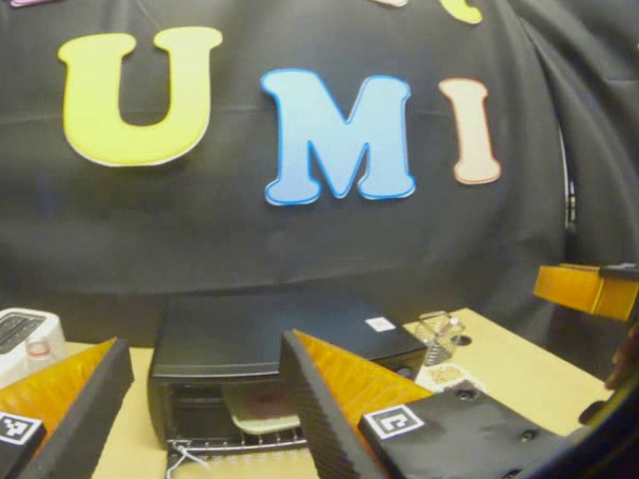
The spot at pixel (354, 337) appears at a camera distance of 46cm.
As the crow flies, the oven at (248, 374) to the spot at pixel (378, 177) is 58cm.
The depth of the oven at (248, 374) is 36cm.
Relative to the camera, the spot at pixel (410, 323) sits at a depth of 91cm.
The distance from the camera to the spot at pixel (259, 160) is 69cm.
